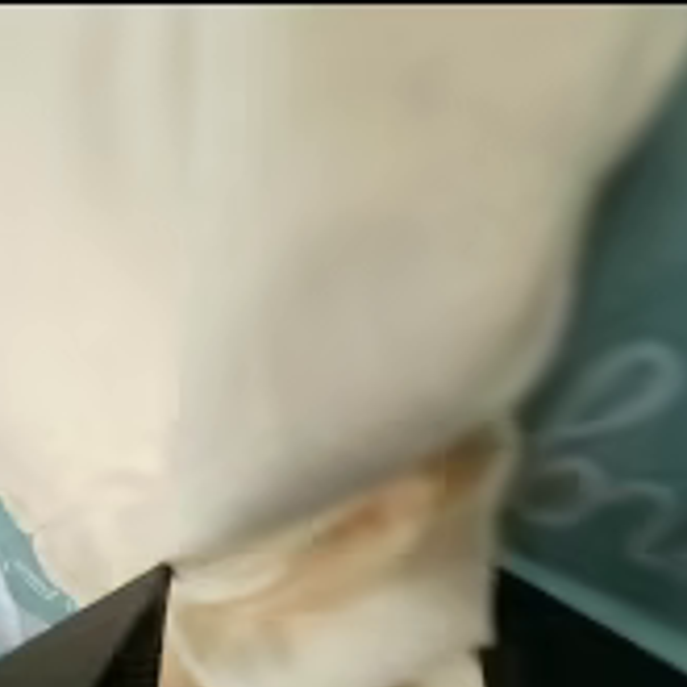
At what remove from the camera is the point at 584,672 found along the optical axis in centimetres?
13.9

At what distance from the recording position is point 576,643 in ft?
0.456

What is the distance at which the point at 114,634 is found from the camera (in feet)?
0.499

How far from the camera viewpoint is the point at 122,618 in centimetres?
15.9

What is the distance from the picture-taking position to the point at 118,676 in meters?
0.152

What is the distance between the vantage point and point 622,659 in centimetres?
13.8

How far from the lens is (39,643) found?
0.146 m

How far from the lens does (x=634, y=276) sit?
4.57 inches
